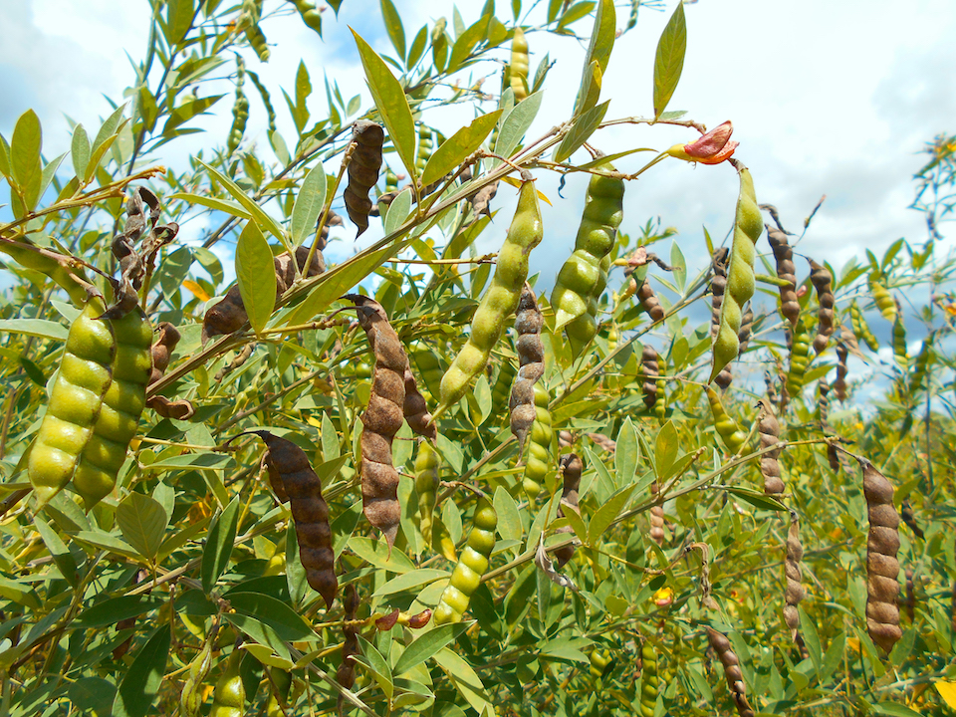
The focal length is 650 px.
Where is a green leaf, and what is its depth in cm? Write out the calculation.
Location: (389, 104)
Endpoints: (354, 30), (417, 175)
Size in pixels = √((417 − 354)² + (175 − 30)²) = 158 px
Actual size ≈ 4.1 cm
Distance from the camera = focal length × actual size ÷ size in pixels = 650 × 4.1 ÷ 158 = 16.9 cm
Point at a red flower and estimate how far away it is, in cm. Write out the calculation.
Location: (708, 146)
Endpoints: (667, 153), (739, 142)
Size in pixels = √((739 − 667)² + (153 − 142)²) = 73 px
Actual size ≈ 1.9 cm
Distance from the camera = focal length × actual size ÷ size in pixels = 650 × 1.9 ÷ 73 = 16.9 cm
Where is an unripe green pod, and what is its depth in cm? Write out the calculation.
Location: (496, 297)
Endpoints: (436, 416), (532, 177)
Size in pixels = √((532 − 436)² + (416 − 177)²) = 258 px
Actual size ≈ 7.6 cm
Distance from the camera = focal length × actual size ÷ size in pixels = 650 × 7.6 ÷ 258 = 19.1 cm
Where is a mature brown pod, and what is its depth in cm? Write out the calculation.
Location: (380, 417)
Endpoints: (374, 300), (390, 547)
Size in pixels = √((390 − 374)² + (547 − 300)²) = 248 px
Actual size ≈ 7.1 cm
Distance from the camera = focal length × actual size ÷ size in pixels = 650 × 7.1 ÷ 248 = 18.6 cm
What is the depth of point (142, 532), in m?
0.198
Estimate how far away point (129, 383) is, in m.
0.159
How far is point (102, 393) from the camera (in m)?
0.152
